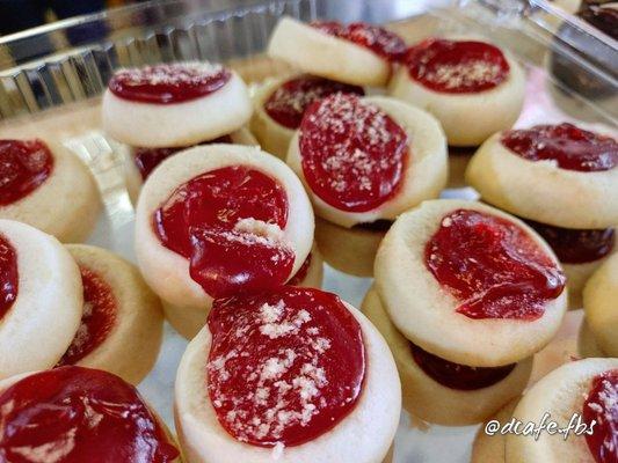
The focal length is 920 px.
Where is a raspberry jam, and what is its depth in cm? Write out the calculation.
Location: (283, 365)
Edge pixels: (222, 425), (344, 306)
Span in pixels = √((344 - 222)² + (425 - 306)²) = 170 px
Real span ≈ 3.5 cm
Depth = focal length × real span / span in pixels = 920 × 3.5 / 170 = 18.9 cm
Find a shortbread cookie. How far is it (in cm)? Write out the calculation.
Location: (470, 284)
Edge pixels: (382, 242), (558, 325)
Span in pixels = √((558 - 382)² + (325 - 242)²) = 195 px
Real span ≈ 4.5 cm
Depth = focal length × real span / span in pixels = 920 × 4.5 / 195 = 21.2 cm
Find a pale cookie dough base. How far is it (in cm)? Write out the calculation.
Location: (433, 390)
Edge pixels: (363, 311), (494, 412)
Span in pixels = √((494 - 363)² + (412 - 311)²) = 165 px
Real span ≈ 4.0 cm
Depth = focal length × real span / span in pixels = 920 × 4.0 / 165 = 22.3 cm
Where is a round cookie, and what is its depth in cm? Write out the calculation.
Location: (219, 228)
Edge pixels: (147, 281), (293, 175)
Span in pixels = √((293 - 147)² + (281 - 175)²) = 180 px
Real span ≈ 4.2 cm
Depth = focal length × real span / span in pixels = 920 × 4.2 / 180 = 21.5 cm
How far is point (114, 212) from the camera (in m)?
0.277
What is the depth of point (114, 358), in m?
0.214
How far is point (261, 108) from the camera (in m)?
0.283
